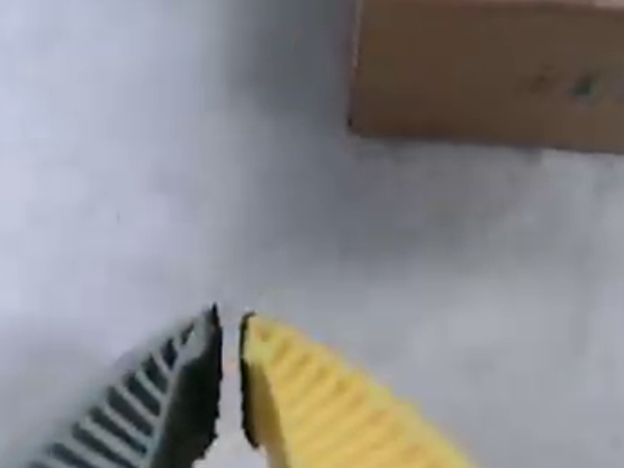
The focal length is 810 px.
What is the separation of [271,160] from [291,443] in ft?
0.340

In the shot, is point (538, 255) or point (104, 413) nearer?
point (104, 413)

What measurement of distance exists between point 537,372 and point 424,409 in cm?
2.6

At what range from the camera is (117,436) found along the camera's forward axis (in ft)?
0.326

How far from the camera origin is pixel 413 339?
178mm

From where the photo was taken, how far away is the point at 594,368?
17.7 cm

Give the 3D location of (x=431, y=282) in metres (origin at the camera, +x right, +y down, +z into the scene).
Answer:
(0.027, 0.011, 0.184)

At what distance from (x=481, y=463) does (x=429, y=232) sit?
5.1 cm

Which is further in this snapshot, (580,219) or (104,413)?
(580,219)

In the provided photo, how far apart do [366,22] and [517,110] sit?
0.154 ft

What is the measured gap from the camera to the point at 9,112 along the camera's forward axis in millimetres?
197

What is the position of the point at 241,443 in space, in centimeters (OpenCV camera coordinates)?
(-1.5, 4.3, 16.9)

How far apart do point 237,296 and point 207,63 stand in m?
0.064

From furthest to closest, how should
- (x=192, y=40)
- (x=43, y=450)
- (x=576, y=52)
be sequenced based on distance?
(x=192, y=40) → (x=576, y=52) → (x=43, y=450)

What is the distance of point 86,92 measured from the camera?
0.200 m

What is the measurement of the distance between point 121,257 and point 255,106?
5.0cm

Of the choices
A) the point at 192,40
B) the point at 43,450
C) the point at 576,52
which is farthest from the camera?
the point at 192,40

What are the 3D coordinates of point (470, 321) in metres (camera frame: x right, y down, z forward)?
(0.035, 0.019, 0.181)

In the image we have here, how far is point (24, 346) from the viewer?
0.174 meters

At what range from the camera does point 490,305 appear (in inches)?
7.18

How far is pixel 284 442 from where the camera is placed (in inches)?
4.00

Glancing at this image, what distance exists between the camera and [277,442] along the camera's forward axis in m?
0.106

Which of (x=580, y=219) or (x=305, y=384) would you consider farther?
(x=580, y=219)
